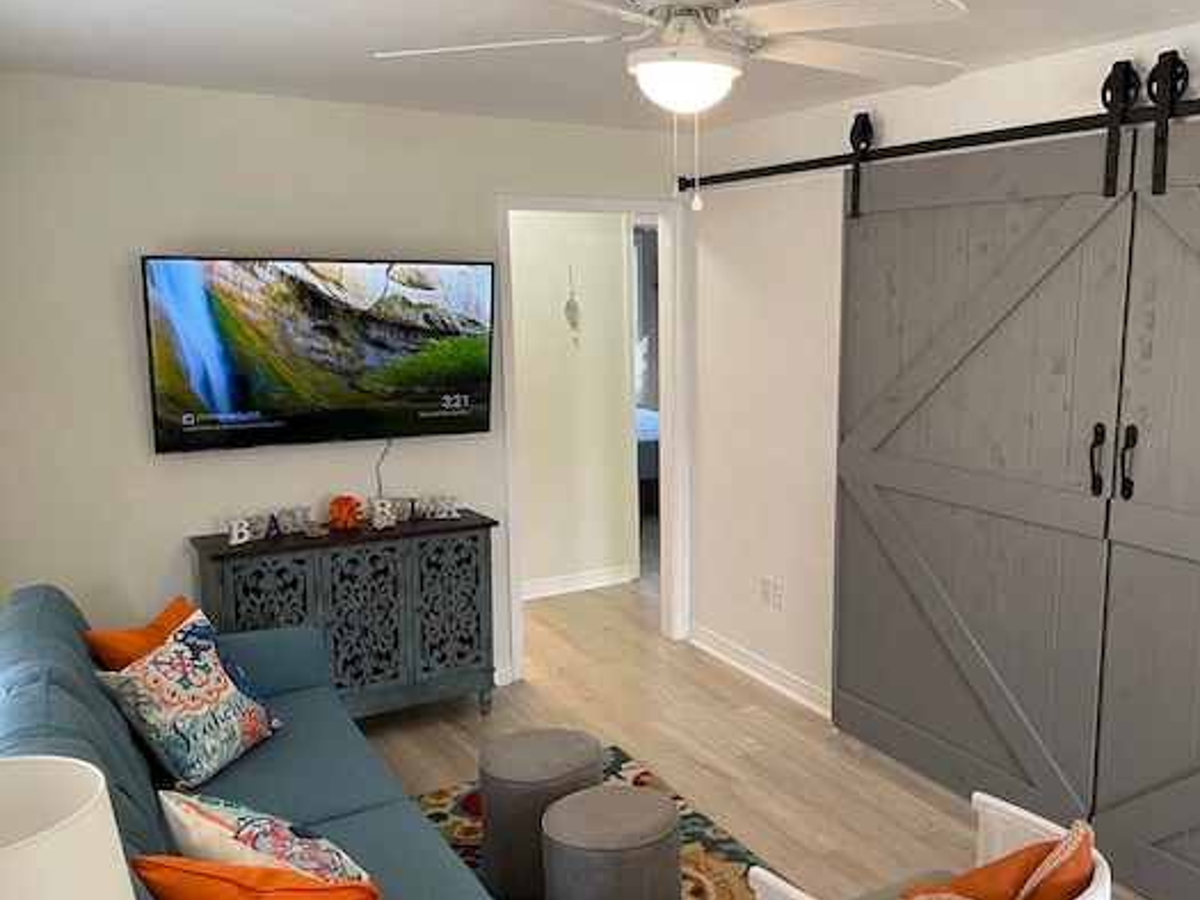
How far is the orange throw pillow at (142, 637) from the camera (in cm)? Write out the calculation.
Endpoints: (91, 651), (195, 611)
Physical size ≈ 32.5 cm
Size in the image = √((195 - 91)² + (651 - 611)²) = 111 px
Focal length ≈ 1100 px
Depth = focal length × physical size / size in the image = 1100 × 32.5 / 111 = 322.1 cm
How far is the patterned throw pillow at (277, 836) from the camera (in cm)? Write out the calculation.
Endpoints: (170, 832), (365, 871)
Physical size ≈ 36.5 cm
Size in the image = √((365 - 170)² + (871 - 832)²) = 199 px
Depth = focal length × physical size / size in the image = 1100 × 36.5 / 199 = 201.8 cm
